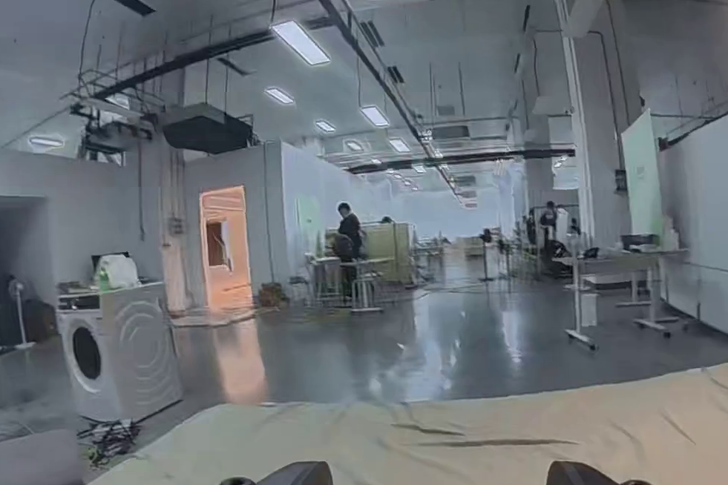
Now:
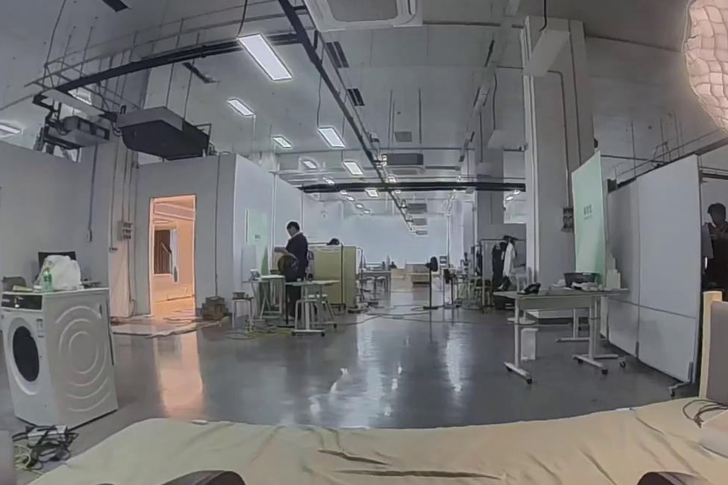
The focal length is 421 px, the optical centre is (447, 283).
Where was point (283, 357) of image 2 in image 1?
[343, 337]
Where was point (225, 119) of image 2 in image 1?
[266, 109]
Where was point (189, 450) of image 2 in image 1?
[260, 434]
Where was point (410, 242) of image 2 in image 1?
[461, 216]
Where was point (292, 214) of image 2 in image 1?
[342, 196]
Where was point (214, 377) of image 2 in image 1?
[276, 361]
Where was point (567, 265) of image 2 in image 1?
[623, 227]
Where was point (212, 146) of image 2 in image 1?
[256, 136]
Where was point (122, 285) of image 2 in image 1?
[178, 279]
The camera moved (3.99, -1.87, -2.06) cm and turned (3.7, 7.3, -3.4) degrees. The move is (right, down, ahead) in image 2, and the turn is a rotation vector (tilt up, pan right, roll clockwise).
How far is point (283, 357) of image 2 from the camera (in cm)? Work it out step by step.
Match in image 1: (343, 337)
Lens distortion: too large to triangulate
Estimated depth ~ 439.8 cm
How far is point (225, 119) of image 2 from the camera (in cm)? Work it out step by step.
Match in image 1: (266, 109)
Lens distortion: too large to triangulate
Estimated depth ~ 677.4 cm
